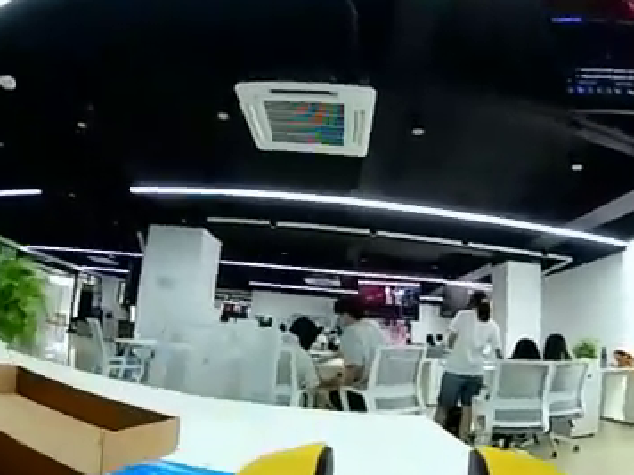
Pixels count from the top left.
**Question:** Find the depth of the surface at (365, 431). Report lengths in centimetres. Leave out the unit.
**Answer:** 79.5

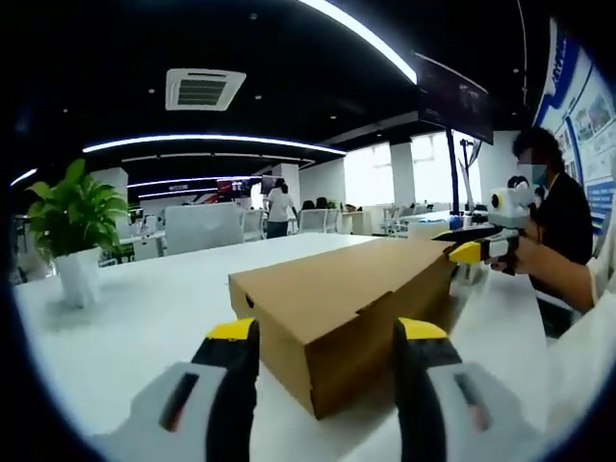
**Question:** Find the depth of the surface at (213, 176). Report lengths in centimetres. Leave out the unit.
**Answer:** 535.2

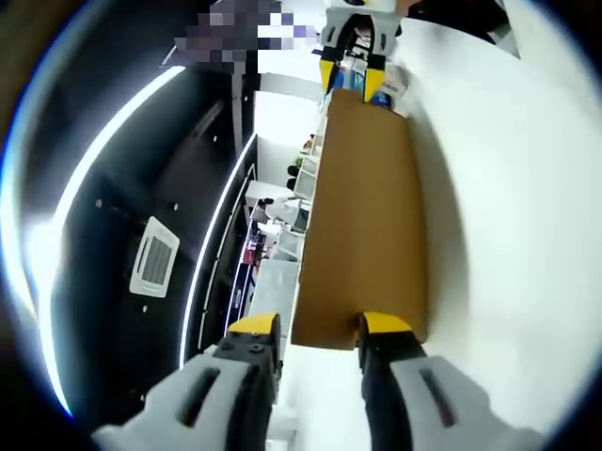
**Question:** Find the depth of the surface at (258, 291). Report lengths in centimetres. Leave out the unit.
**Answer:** 115.6

